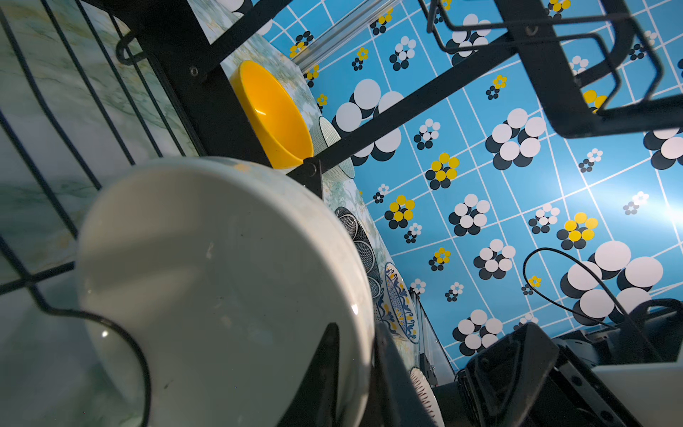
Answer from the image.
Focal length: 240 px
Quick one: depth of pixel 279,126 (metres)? about 0.312 metres
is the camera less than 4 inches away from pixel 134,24 no
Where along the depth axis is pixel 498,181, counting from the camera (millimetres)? about 633 millimetres
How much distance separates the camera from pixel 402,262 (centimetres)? about 72.3 centimetres
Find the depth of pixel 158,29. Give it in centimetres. about 17.2 centimetres
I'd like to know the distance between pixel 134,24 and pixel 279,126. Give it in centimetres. about 15.4 centimetres
